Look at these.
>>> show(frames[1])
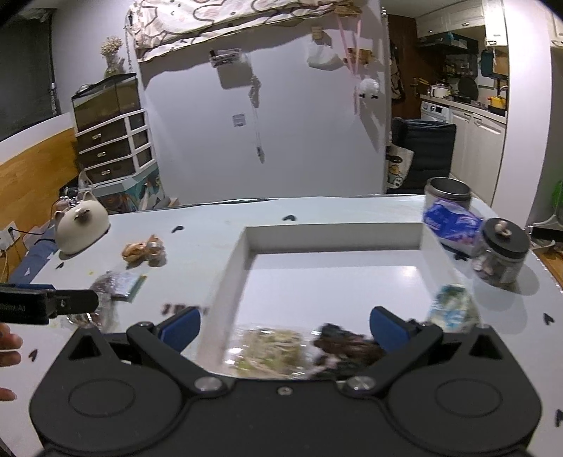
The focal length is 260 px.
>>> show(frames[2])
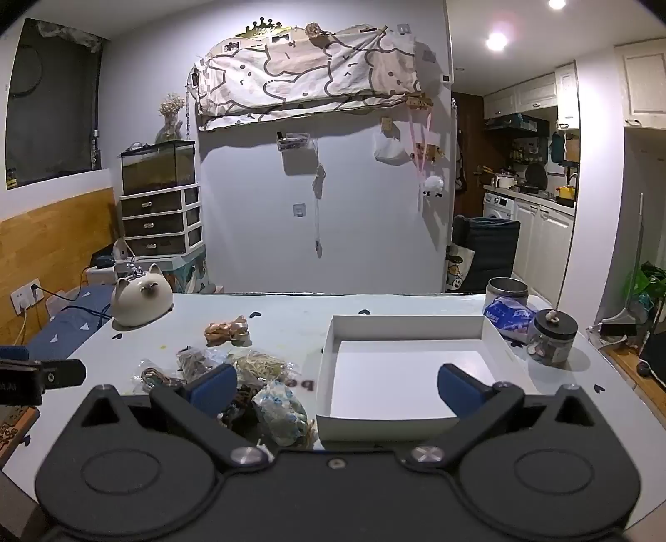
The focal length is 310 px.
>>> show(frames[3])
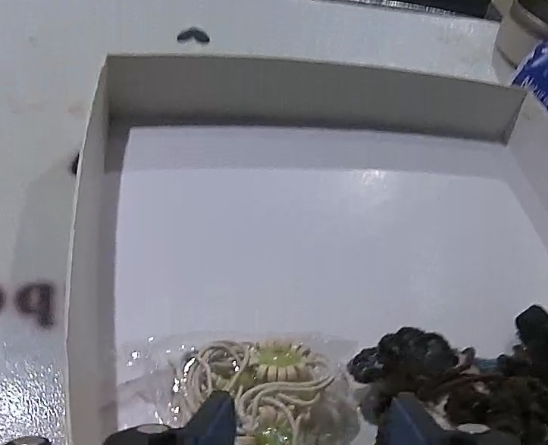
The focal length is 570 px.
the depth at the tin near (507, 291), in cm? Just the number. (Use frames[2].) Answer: 65.6
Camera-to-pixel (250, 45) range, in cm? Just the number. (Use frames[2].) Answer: 100.6
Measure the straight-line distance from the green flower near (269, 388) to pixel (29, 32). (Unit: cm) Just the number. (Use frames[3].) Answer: 37.2
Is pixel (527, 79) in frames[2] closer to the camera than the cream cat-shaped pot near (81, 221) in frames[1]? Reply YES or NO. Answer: NO
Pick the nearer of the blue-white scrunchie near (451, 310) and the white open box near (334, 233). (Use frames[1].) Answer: blue-white scrunchie
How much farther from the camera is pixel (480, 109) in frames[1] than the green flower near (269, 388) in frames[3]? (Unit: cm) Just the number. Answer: 120.6
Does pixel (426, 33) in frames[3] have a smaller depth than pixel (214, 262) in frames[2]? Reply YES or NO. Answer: YES
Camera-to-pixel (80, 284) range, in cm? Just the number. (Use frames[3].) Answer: 24.2
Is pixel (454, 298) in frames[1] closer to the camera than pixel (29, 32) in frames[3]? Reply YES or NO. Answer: YES
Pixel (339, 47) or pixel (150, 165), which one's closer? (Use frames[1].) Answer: pixel (339, 47)
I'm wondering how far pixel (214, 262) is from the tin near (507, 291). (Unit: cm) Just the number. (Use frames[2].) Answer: 127.0
